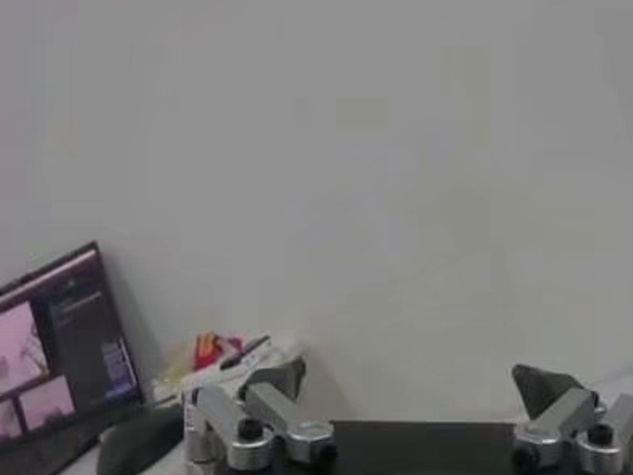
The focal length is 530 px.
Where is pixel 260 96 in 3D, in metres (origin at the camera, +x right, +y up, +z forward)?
(-0.071, 0.188, 0.725)

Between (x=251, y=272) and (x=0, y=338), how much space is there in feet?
1.418

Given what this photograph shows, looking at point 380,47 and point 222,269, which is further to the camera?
point 222,269

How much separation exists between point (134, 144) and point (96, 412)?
0.397 meters

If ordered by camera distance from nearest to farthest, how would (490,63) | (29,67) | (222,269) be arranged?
(490,63), (222,269), (29,67)

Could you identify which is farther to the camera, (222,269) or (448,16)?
(222,269)

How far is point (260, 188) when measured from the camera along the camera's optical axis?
74.4 centimetres

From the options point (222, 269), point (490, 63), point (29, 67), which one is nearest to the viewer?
point (490, 63)

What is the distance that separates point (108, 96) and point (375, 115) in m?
0.394

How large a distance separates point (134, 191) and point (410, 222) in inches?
16.07

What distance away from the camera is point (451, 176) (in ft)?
2.146

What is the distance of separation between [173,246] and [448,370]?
428mm

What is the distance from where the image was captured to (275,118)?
0.723 meters

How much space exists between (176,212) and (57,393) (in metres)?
0.336

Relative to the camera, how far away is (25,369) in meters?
0.879

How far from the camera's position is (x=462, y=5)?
62.1 centimetres

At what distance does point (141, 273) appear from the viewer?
0.828m

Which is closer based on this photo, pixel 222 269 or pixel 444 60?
pixel 444 60

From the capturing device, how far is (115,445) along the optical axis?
515 millimetres

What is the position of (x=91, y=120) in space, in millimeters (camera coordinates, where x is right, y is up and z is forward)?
(-322, 170, 821)

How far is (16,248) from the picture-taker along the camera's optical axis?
0.898 m

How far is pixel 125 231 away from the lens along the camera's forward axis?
2.716ft

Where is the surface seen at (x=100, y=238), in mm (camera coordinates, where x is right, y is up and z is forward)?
(-318, -1, 844)
